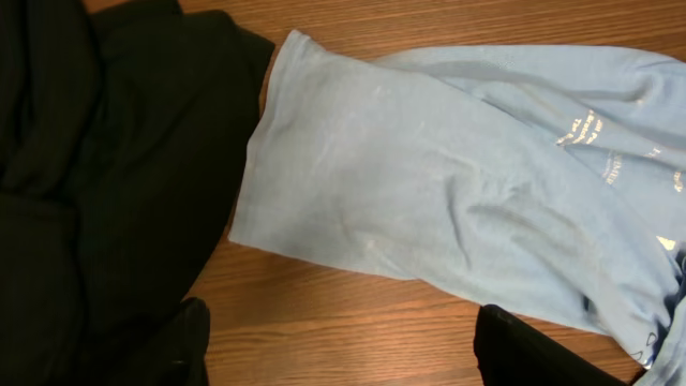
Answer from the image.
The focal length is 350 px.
Q: Question for the scene: gripper goes 50 cm ahead in its facing direction — is the grey garment @ <465, 167> still beyond it? Answer yes or no.
A: no
Q: which direction should the robot hand go, and how much, to face the black garment @ <132, 82> straight on
Reply in plain English.
A: The alignment correction needed for the black garment @ <132, 82> in the gripper frame is 16.9 cm left and 3.1 cm up.
Q: right of the claw: the grey garment @ <465, 167>? Answer yes or no.
A: yes
Q: In the approach direction, what's the distance between the fingertips and the black garment @ <132, 82>? Reply in plain English.
A: The axial distance from the jaws to the black garment @ <132, 82> is 21.7 cm.
